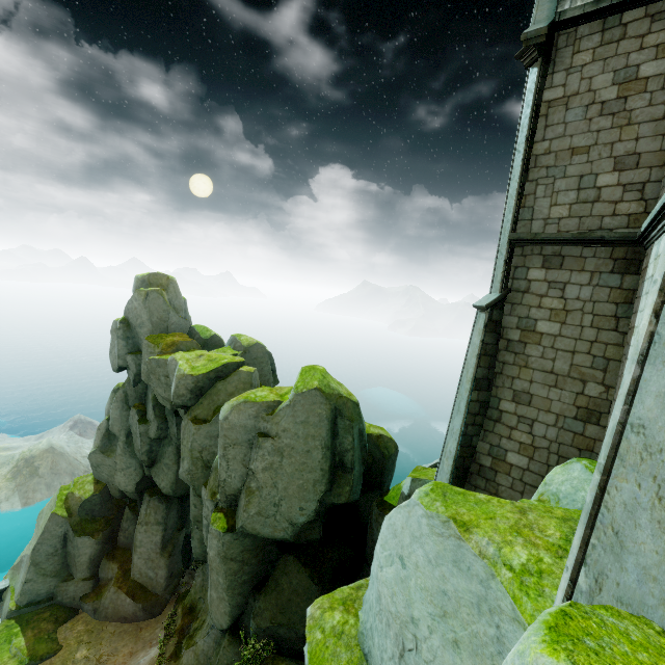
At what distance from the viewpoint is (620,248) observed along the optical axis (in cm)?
829

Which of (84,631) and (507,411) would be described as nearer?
(507,411)

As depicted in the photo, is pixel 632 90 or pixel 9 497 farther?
pixel 9 497

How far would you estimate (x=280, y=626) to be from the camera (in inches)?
420

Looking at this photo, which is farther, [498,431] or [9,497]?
[9,497]

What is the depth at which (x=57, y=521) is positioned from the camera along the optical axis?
19.9 m

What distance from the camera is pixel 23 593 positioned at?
62.7ft

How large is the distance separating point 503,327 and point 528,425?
288cm

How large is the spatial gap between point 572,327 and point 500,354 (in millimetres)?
1916

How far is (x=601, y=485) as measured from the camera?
2.25 metres

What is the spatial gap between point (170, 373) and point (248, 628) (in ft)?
34.6

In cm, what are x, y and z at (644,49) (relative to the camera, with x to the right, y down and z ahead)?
(748, -679, 797)

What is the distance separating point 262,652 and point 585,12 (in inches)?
774

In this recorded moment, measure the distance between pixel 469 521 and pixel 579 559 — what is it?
3590 mm

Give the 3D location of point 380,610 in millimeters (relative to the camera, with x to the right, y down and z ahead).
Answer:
(852, 4901, 5863)

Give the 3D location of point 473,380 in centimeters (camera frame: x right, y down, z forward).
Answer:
(421, 145, 995)

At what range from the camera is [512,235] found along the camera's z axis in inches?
376

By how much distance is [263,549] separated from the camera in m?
11.6

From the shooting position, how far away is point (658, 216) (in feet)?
20.1

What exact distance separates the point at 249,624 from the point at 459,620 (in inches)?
417

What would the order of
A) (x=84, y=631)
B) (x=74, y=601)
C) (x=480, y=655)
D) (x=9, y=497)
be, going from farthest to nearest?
(x=9, y=497), (x=74, y=601), (x=84, y=631), (x=480, y=655)

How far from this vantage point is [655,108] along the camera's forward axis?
25.8 feet

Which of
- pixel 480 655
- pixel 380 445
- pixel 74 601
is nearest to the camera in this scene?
pixel 480 655
